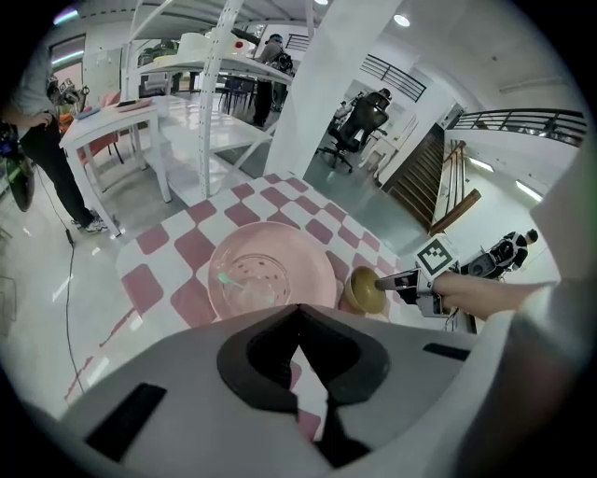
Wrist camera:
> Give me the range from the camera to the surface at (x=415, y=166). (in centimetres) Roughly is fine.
Its depth is about 244 cm.
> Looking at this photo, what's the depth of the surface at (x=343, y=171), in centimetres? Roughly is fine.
I'd estimate 206 cm.
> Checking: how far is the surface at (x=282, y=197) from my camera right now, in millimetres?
Approximately 446 mm.
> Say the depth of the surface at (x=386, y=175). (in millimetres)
About 2186 mm.
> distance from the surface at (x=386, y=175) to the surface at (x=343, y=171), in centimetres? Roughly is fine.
roughly 91 cm
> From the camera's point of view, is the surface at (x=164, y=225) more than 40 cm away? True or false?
False
